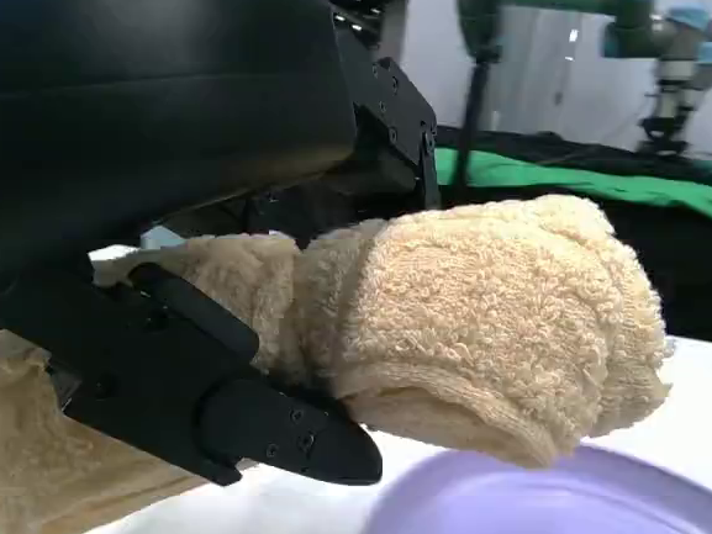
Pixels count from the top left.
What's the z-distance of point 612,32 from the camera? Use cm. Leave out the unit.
96.8
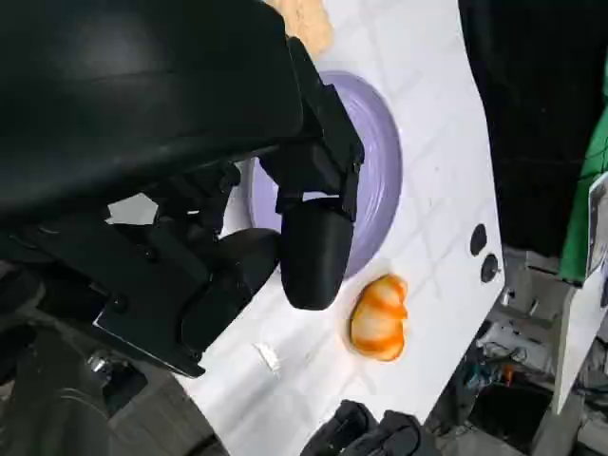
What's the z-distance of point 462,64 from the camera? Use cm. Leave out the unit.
49.9
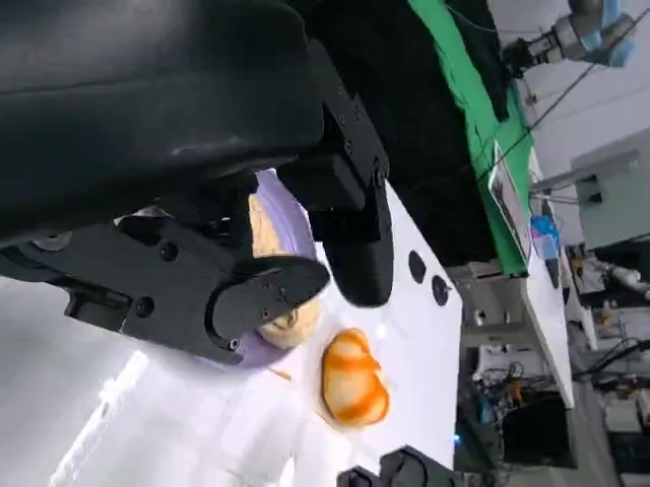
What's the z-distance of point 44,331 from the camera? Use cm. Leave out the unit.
23.6
